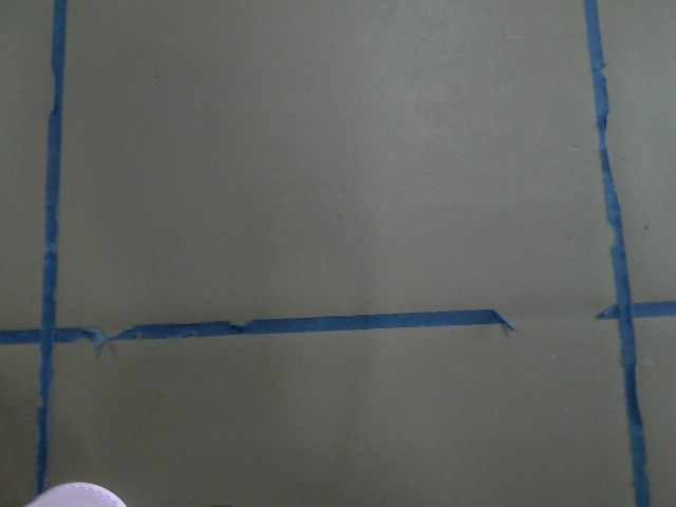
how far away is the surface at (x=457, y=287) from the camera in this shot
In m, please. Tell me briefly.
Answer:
Along the camera's viewing axis, the surface at (x=457, y=287) is 0.339 metres out.
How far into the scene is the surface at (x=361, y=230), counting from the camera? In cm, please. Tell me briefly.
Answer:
The surface at (x=361, y=230) appears at a camera distance of 34.5 centimetres.
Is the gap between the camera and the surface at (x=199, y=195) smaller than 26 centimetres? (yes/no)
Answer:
No
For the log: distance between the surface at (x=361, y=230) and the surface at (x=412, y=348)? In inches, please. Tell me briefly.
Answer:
The distance separating the surface at (x=361, y=230) and the surface at (x=412, y=348) is roughly 3.5 inches.
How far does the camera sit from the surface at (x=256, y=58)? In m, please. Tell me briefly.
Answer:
The camera is separated from the surface at (x=256, y=58) by 0.363 metres.
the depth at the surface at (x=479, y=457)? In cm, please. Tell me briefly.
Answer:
The distance from the camera to the surface at (x=479, y=457) is 32.3 centimetres.
